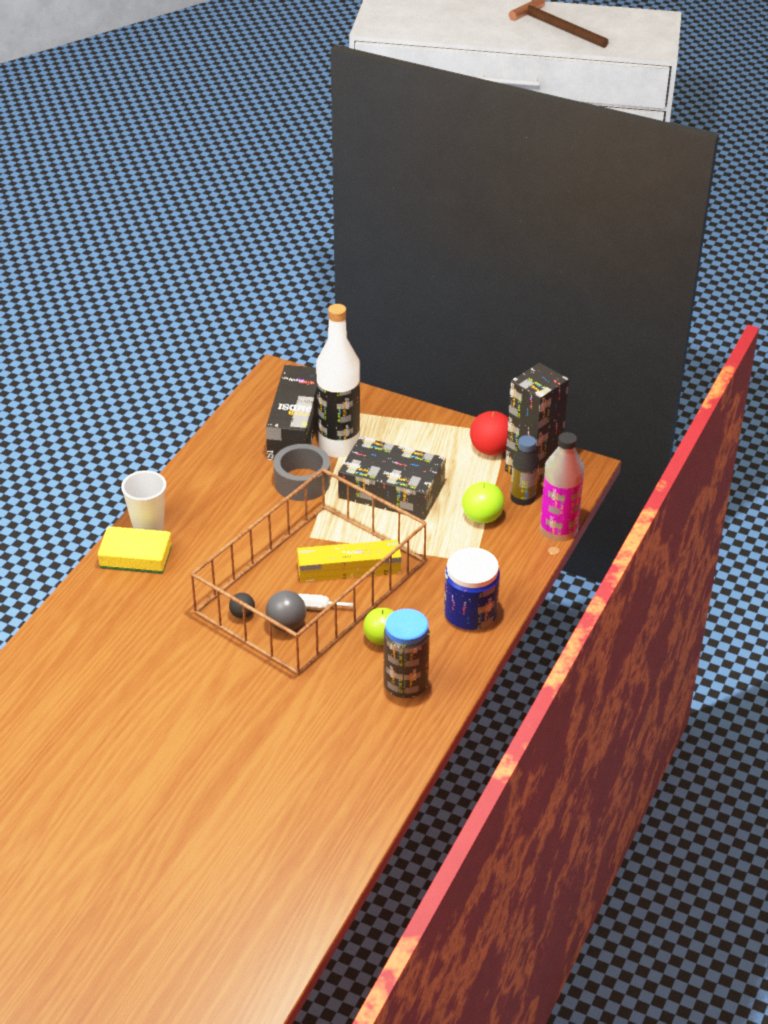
The cup at column 145, row 500 lies at a distance from the sponge at column 135, row 550 of about 0.09 m.
The range from the camera to the bottle at column 562, row 491 is 2.93 m.
Going straight from the jar at column 471, row 589 to the spot at column 466, row 407 covers 0.97 m.
From the spot at column 375, row 168 to the bottle at column 562, row 491 it is 0.86 m.
